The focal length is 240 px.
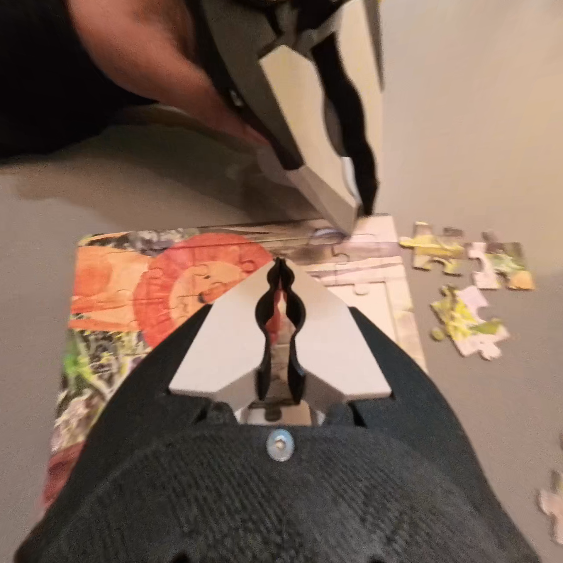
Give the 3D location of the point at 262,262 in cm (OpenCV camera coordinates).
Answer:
(-1.3, -1.3, 15.9)

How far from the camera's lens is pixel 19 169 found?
181 mm

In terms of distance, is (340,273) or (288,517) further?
(340,273)

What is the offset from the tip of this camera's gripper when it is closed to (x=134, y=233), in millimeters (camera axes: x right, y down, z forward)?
(-103, -19, 13)

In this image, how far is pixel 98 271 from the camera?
15.9 cm

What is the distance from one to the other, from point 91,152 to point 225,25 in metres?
0.168

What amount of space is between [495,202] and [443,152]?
52 mm

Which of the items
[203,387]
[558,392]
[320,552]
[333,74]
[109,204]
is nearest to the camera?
[320,552]

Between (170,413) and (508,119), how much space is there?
28.8 cm

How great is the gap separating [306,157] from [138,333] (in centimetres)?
14.0

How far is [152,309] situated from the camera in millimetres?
151

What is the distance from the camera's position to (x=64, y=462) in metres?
0.131

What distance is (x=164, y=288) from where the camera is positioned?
0.508ft

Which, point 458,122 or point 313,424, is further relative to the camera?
point 458,122

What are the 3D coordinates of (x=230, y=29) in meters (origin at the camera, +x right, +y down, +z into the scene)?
(-0.017, -0.084, 0.079)

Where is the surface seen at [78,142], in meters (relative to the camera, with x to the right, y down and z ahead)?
(-0.160, -0.110, 0.186)

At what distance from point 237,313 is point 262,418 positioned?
7.9 centimetres

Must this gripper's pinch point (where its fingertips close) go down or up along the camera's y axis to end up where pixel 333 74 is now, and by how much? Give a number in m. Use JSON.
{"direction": "up", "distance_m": 0.086}

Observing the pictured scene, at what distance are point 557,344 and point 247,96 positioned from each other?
214 mm

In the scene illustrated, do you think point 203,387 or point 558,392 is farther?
point 558,392

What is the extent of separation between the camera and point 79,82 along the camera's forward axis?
143 millimetres

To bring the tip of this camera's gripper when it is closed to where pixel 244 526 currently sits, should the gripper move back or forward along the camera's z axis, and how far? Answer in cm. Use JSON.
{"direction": "back", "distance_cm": 11.3}

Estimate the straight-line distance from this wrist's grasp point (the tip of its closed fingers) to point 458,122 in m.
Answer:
0.180

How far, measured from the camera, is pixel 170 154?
18.2 cm

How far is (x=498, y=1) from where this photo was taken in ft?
0.718

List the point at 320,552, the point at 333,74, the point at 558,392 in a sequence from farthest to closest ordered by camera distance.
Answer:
the point at 558,392 > the point at 333,74 > the point at 320,552

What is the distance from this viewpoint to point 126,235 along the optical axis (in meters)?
0.165
